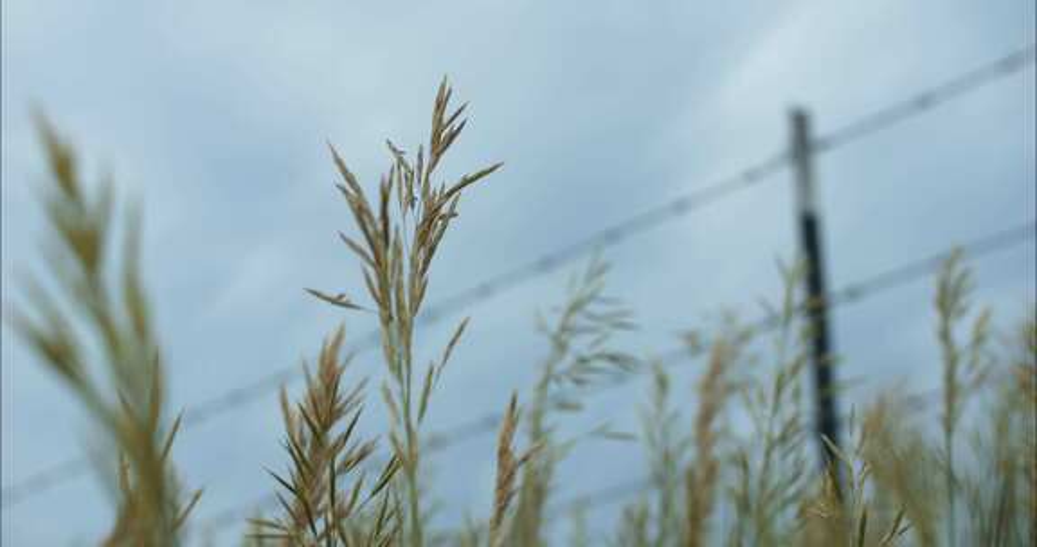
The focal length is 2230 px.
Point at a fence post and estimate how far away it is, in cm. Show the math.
Location: (816, 292)
Opposite edges: (798, 108), (838, 493)
Size in pixels = √((838 − 798)² + (493 − 108)²) = 387 px
Real size ≈ 85.0 cm
Depth = focal length × real size / size in pixels = 2230 × 85.0 / 387 = 489.8 cm
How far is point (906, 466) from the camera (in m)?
2.03
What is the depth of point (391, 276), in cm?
200.0
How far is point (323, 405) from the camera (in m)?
2.02
